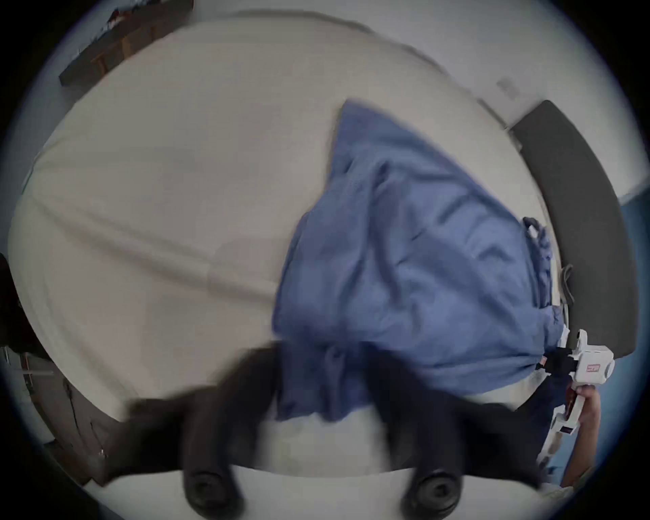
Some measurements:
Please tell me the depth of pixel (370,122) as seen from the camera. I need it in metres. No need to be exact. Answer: approximately 0.17 m
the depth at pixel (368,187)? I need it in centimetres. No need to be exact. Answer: approximately 15 cm
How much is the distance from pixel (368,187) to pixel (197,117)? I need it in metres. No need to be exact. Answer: approximately 0.18 m
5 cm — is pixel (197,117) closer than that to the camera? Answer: no
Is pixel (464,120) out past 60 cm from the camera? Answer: no
